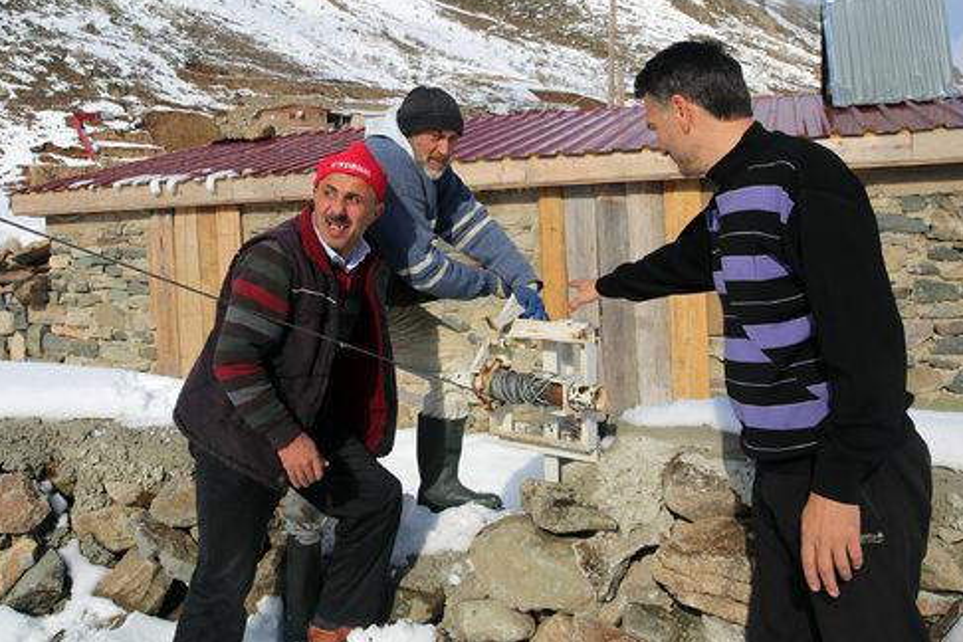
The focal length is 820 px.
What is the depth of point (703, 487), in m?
2.854
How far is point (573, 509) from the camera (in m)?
3.113
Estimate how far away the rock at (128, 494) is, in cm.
458.2
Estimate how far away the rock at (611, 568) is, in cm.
297.7
